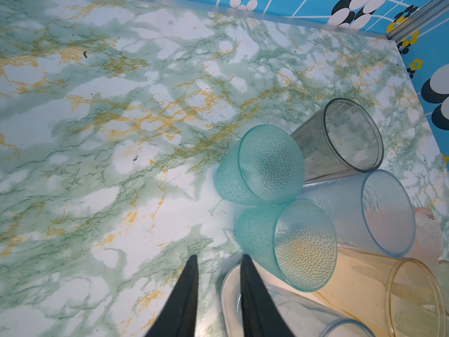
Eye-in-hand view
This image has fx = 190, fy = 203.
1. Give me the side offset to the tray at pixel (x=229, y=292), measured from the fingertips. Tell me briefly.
For the tray at pixel (x=229, y=292): 0.016 metres to the right.
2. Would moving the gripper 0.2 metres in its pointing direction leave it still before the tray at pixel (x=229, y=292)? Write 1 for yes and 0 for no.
0
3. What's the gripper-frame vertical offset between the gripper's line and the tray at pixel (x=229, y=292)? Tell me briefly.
Roughly 0.179 metres down.
